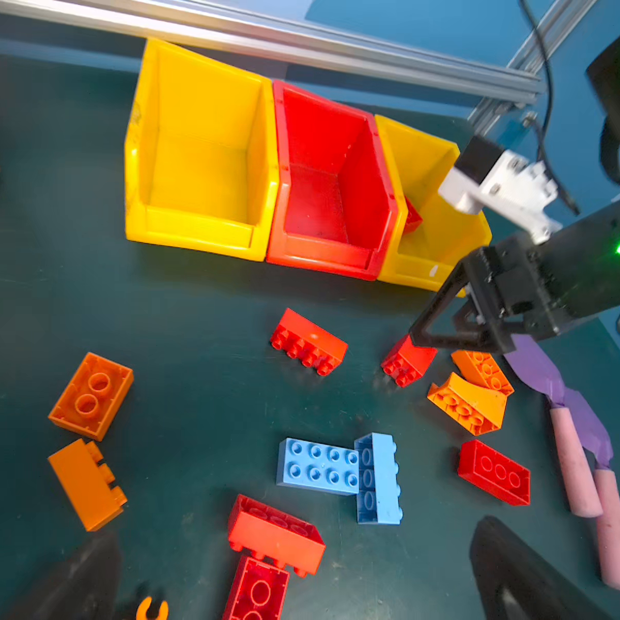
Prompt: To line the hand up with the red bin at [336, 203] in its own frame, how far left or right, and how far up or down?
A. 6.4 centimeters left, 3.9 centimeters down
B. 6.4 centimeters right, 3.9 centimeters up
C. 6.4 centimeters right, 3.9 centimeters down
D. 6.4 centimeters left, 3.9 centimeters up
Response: B.

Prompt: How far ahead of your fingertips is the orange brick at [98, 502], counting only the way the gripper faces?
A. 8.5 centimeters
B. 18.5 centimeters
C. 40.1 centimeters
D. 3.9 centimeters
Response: A.

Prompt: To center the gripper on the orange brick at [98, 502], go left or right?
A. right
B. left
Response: B.

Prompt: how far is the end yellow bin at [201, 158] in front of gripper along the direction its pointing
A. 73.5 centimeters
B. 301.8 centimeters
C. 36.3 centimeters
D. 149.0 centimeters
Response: C.

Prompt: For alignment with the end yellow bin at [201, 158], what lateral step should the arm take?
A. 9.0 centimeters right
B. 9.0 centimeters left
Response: B.

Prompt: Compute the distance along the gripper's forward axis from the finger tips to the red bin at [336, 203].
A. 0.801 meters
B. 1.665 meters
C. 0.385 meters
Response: C.

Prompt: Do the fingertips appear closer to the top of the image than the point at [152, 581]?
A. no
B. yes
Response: B.

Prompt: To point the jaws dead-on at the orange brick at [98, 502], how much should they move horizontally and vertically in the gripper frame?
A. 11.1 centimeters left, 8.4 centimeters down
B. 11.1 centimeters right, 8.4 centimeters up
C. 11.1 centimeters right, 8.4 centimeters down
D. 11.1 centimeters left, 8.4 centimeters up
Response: A.

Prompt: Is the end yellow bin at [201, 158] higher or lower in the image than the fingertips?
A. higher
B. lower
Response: A.

